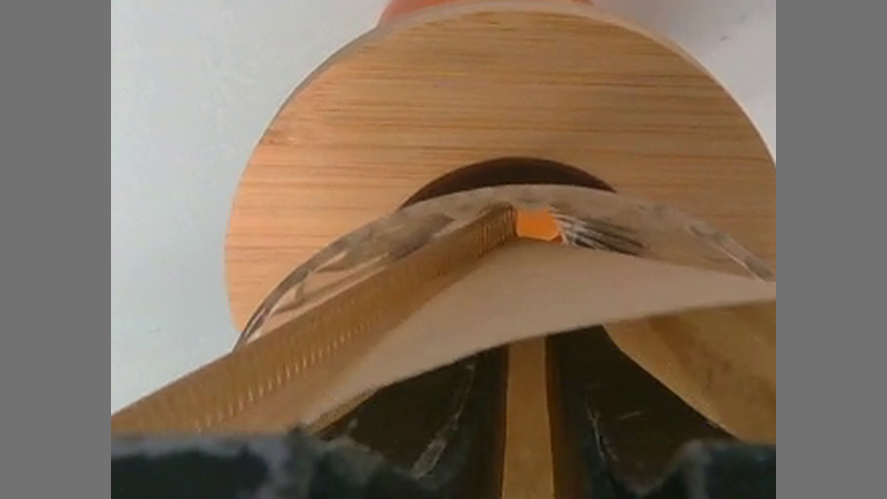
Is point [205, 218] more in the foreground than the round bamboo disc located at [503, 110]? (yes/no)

No

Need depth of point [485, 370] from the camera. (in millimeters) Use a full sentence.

In this image, the depth of point [485, 370] is roughly 103 mm.

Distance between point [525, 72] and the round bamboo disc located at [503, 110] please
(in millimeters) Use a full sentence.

Measured point to point, point [525, 72] and the round bamboo disc located at [503, 110] are 9 mm apart.

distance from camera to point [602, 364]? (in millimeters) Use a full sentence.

Relative to the camera, point [602, 364] sits at a depth of 99 mm.

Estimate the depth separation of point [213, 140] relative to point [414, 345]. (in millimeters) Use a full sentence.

The depth offset of point [213, 140] relative to point [414, 345] is 208 mm.

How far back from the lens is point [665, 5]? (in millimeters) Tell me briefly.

In camera coordinates, point [665, 5] has a depth of 274 mm.

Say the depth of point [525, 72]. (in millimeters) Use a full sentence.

From where the picture was taken, point [525, 72] is about 145 mm away.

